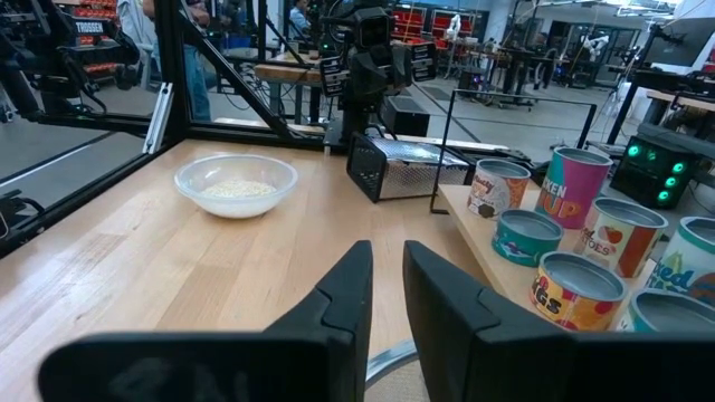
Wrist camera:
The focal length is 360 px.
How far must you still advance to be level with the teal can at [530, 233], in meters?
0.227 meters
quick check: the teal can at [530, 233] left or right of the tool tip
right
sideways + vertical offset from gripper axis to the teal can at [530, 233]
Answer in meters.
right: 0.162 meters and down: 0.100 meters
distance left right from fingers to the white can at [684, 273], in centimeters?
right: 24.0 centimeters
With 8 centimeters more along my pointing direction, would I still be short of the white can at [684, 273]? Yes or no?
yes
